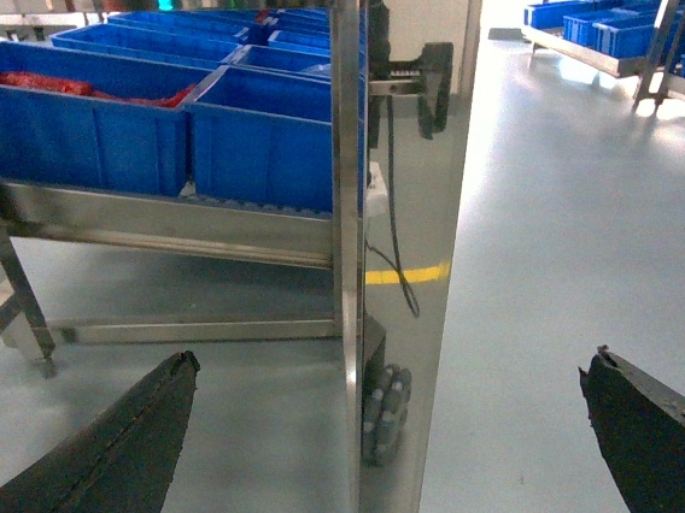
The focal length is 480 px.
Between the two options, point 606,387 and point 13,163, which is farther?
point 13,163

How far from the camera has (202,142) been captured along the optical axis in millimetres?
849

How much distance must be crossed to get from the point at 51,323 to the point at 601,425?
107.0 centimetres

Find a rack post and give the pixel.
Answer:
[346, 235]

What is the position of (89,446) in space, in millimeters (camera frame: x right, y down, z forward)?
(-39, 29, 74)

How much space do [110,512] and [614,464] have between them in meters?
0.09

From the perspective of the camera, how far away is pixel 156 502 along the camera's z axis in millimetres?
89

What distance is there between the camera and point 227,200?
90.5cm

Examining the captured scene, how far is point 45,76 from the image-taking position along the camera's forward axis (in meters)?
1.08

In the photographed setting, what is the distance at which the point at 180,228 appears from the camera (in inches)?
34.74

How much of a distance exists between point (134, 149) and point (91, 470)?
0.87 meters

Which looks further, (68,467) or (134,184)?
(134,184)

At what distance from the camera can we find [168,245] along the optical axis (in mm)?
902

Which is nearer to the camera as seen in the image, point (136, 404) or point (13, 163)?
point (136, 404)

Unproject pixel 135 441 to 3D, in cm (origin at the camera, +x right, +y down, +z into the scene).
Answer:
(-3.5, 3.1, 8.1)

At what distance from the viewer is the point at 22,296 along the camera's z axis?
0.81m

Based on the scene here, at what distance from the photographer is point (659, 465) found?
7.8cm

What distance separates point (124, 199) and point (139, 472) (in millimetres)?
848
